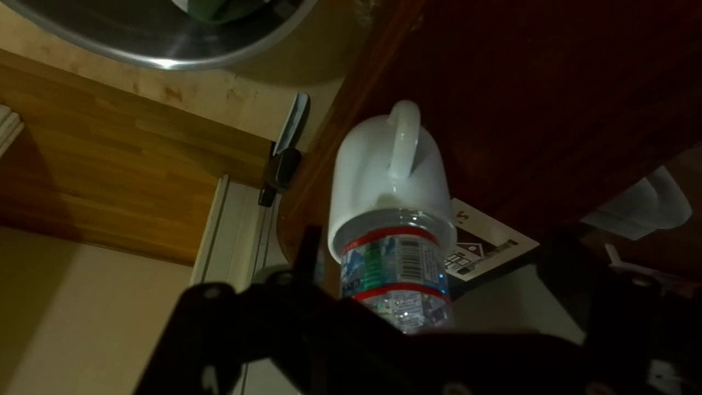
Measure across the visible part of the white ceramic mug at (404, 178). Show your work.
Actual size ≈ 7.5 cm
Edges: (333, 184), (444, 175)
Apparent size = √((444 - 333)² + (184 - 175)²) = 111 px
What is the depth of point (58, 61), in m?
0.440
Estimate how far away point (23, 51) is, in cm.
43.1
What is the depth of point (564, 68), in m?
0.269
